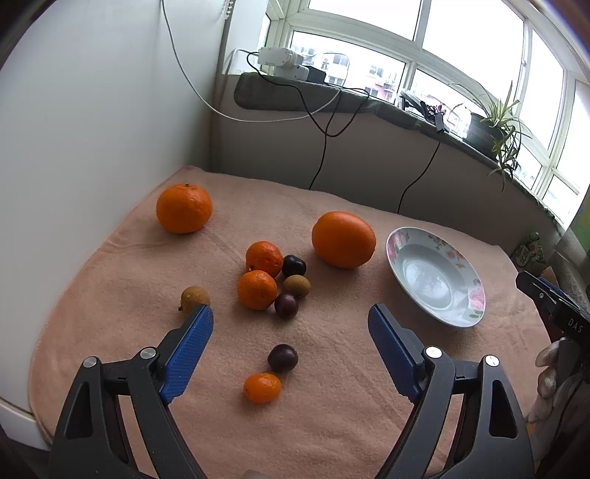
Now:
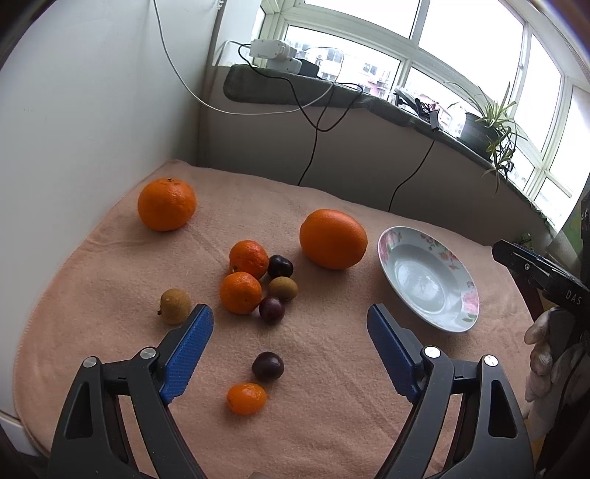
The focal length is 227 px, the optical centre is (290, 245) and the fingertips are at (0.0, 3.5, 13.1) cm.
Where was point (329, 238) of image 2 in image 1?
[339, 239]
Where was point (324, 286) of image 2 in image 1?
[335, 284]
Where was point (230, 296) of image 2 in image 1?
[247, 293]
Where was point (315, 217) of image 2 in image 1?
[325, 219]
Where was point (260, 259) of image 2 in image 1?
[275, 258]
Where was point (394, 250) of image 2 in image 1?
[402, 250]
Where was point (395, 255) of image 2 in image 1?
[403, 255]
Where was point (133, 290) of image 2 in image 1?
[153, 288]
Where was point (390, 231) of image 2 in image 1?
[398, 232]
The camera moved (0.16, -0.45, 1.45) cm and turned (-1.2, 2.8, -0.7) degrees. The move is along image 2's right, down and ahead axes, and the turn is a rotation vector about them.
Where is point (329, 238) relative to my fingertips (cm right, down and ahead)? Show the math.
In image 1: (339, 239)
Lens distortion: small
With the camera's turn undone = (339, 239) rotated by (1.2, -2.8, 0.7) degrees = (328, 235)
Shift in y = 235 - 238 = -3 px, too small to triangulate
Depth by eye ≈ 22.8 cm
Right of the camera = (x - centre x) · depth / focal length = (329 - 290) · 22.8 / 227 = 3.9 cm
Down from the camera = (y - centre y) · depth / focal length = (238 - 245) · 22.8 / 227 = -0.7 cm
Offset = (right, down, depth) - fingertips = (3.9, -0.7, 22.8) - (0.0, 3.5, 13.1) = (3.9, -4.2, 9.7) cm
If I closed now, would that point be between the fingertips? no
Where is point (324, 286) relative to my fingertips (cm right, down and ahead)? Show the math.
In image 1: (335, 284)
Lens distortion: small
With the camera's turn undone = (335, 284) rotated by (1.2, -2.8, 0.7) degrees = (323, 279)
Shift in y = 279 - 286 = -7 px, too small to triangulate
Depth by eye ≈ 23.8 cm
Right of the camera = (x - centre x) · depth / focal length = (324 - 290) · 23.8 / 227 = 3.6 cm
Down from the camera = (y - centre y) · depth / focal length = (286 - 245) · 23.8 / 227 = 4.3 cm
Offset = (right, down, depth) - fingertips = (3.6, 4.3, 23.8) - (0.0, 3.5, 13.1) = (3.6, 0.8, 10.7) cm
If I closed now, would that point be between the fingertips? no
